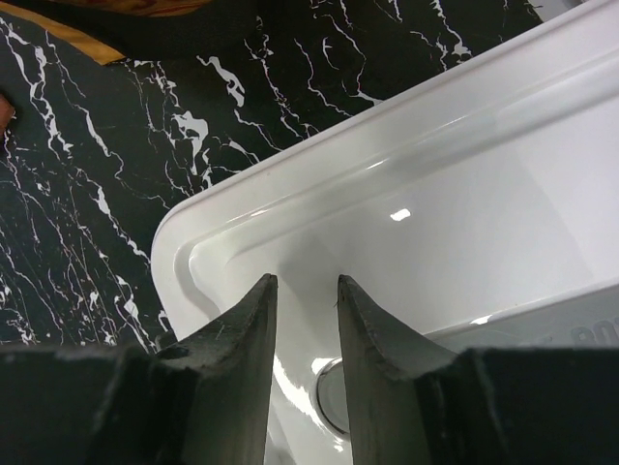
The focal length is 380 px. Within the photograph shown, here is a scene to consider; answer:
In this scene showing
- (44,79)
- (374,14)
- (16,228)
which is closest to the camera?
(374,14)

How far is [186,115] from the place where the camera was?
1.114ft

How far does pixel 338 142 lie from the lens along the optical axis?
0.534 feet

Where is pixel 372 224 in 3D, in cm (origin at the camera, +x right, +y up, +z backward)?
(2.8, 0.6, -18.0)

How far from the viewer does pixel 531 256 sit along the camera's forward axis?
0.173 m

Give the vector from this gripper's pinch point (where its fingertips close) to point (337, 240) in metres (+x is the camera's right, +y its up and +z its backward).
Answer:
(0.013, 0.017, -0.034)

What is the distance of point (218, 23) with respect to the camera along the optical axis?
0.255 metres

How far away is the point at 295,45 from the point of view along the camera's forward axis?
1.001 feet

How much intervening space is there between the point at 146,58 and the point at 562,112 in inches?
9.60

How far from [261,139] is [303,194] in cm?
16.4

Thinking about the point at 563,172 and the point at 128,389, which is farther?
the point at 563,172

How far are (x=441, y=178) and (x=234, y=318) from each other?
4.64 inches

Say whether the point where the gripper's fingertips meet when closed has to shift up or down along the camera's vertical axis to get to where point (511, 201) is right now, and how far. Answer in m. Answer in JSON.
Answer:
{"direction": "up", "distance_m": 0.035}

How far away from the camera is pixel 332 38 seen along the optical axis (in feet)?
0.973

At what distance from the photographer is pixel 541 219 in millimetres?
170

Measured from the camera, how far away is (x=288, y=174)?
0.557 feet

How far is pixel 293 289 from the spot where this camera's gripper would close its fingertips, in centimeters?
4.2

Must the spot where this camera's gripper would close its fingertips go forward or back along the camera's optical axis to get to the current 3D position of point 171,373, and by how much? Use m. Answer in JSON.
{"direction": "back", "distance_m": 0.107}

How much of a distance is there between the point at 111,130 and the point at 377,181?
30.5 cm

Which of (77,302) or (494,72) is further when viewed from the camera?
(77,302)

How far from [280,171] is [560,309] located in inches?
5.67

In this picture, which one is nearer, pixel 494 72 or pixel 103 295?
pixel 494 72

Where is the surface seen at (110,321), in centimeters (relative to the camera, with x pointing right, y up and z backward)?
(-20.9, -8.7, -38.8)

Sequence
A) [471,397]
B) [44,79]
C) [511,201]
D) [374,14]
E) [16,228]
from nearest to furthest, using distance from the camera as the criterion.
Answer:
1. [471,397]
2. [511,201]
3. [374,14]
4. [44,79]
5. [16,228]

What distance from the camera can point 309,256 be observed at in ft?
0.612

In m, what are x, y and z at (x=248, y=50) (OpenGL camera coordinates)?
(-0.055, 0.156, -0.317)

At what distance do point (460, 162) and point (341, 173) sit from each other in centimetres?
5.4
